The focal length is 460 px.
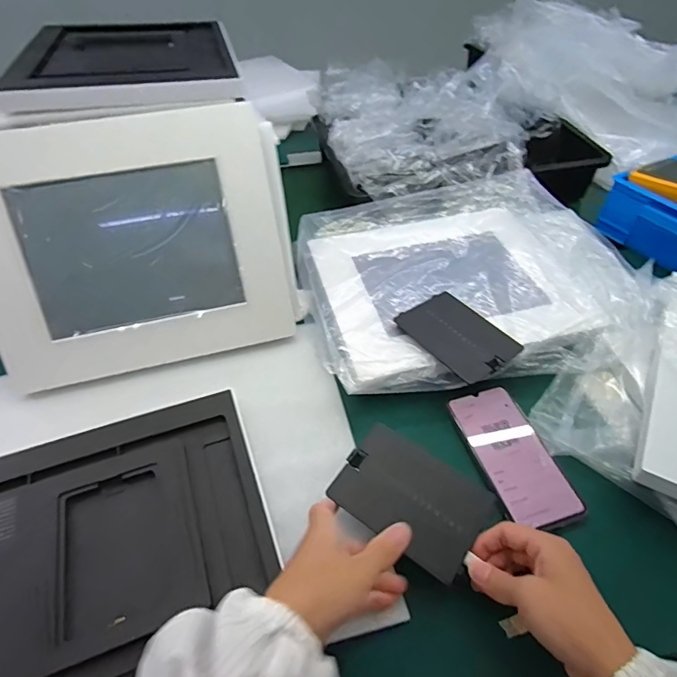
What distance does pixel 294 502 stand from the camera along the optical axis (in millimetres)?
405

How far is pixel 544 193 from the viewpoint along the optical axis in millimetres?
652

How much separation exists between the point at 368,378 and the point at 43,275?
1.132 ft

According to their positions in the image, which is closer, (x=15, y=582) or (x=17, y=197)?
(x=15, y=582)

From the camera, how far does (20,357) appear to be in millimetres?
482

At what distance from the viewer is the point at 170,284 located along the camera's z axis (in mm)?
507

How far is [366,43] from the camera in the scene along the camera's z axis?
2490mm

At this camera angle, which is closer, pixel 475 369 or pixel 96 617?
pixel 96 617

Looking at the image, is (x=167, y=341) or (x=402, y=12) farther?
(x=402, y=12)

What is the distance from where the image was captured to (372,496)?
1.274ft

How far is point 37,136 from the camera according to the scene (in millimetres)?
420

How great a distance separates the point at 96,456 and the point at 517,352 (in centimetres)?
42.3

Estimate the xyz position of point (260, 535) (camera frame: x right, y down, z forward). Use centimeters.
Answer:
(-6.5, 16.3, 37.9)

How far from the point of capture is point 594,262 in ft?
1.838

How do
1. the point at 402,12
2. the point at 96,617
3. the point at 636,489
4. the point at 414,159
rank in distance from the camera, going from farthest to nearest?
the point at 402,12
the point at 414,159
the point at 636,489
the point at 96,617

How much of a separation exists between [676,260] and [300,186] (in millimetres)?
612

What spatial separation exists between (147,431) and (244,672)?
10.65 inches

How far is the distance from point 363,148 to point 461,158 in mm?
152

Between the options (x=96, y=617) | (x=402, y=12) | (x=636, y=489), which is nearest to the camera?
(x=96, y=617)

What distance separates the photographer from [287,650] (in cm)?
23.5

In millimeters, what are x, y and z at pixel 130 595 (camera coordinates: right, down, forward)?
(-160, 198, 354)

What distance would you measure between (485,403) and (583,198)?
50.6cm

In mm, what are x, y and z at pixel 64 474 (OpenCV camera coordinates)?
(-244, 121, 410)
